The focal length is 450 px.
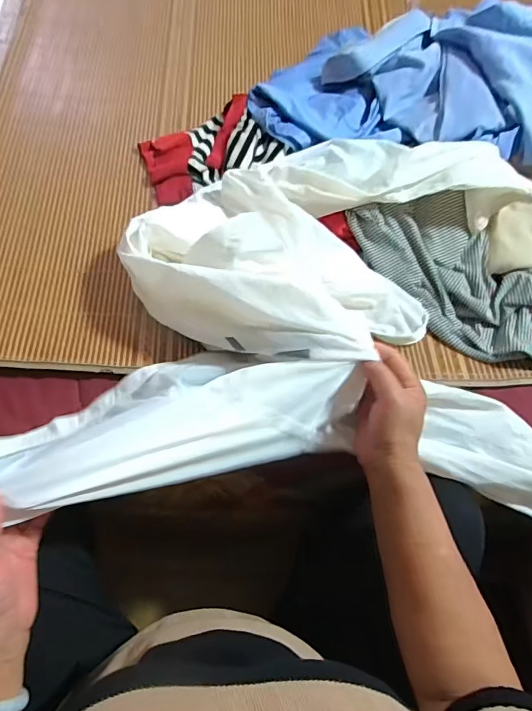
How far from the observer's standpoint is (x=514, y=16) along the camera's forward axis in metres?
0.762

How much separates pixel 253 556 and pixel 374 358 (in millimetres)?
558

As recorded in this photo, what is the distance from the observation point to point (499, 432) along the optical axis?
1.708 feet

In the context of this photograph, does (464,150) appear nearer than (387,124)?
Yes

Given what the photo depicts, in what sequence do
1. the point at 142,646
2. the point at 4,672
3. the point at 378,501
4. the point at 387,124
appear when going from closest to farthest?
the point at 4,672
the point at 142,646
the point at 378,501
the point at 387,124

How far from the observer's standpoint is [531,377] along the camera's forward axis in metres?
0.581

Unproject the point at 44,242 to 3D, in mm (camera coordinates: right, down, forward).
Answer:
(-301, -143, 602)

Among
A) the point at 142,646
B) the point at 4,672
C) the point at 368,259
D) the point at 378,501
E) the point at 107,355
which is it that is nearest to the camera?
the point at 4,672

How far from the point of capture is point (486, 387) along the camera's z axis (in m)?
0.578

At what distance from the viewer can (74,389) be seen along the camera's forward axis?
488mm

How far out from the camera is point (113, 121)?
74.3 centimetres

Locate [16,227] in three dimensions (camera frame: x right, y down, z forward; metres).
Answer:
(-0.340, -0.163, 0.602)

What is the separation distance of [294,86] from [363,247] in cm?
28.8

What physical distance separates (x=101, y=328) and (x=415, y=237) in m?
0.404

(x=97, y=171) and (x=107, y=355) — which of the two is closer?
(x=107, y=355)

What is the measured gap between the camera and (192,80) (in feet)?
2.685

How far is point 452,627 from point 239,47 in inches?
36.41

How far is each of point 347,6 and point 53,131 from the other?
2.003 ft

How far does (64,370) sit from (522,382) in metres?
0.534

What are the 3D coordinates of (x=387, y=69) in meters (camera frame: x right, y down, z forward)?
(0.158, -0.383, 0.757)

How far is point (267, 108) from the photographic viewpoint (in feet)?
2.382

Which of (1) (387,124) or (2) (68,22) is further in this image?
(2) (68,22)

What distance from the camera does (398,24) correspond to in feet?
2.574
